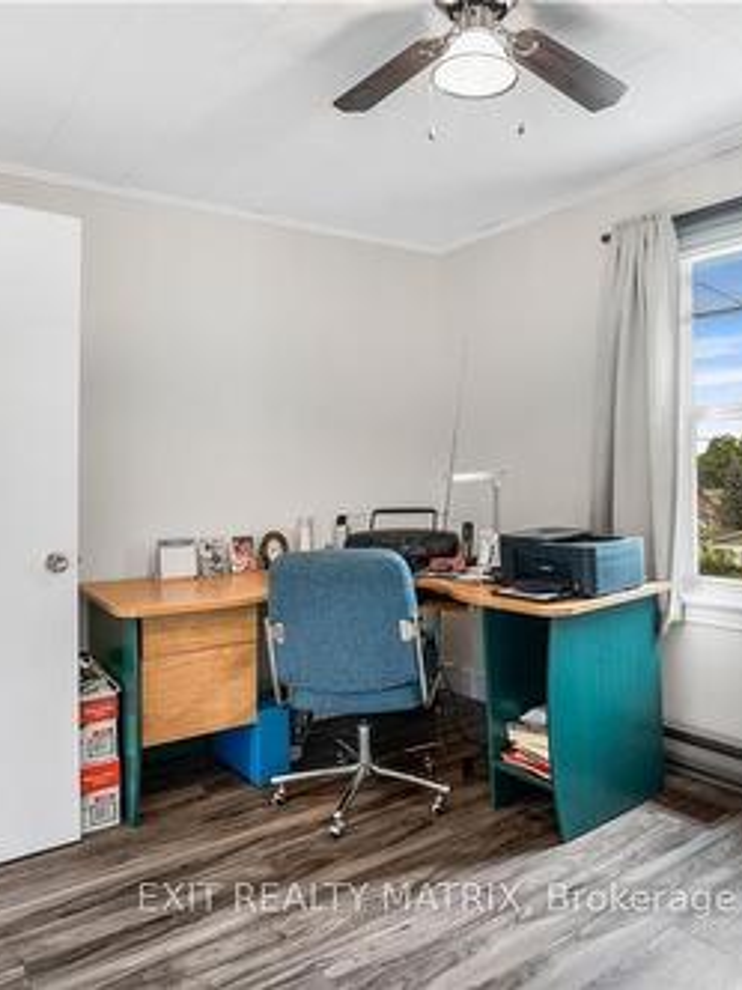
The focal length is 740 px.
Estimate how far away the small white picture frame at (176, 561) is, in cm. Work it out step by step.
Endpoints: (154, 558), (198, 558)
True size ≈ 18.6 cm
Size in pixels = 198 - 154 = 44 px
Depth = focal length * true size / size in pixels = 740 * 18.6 / 44 = 312.8 cm
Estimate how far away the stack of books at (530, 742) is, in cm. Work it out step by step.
Endpoints: (537, 706), (541, 777)
True size ≈ 24.8 cm
Size in pixels = sqrt((541 - 537)^2 + (777 - 706)^2) = 71 px
Depth = focal length * true size / size in pixels = 740 * 24.8 / 71 = 258.5 cm
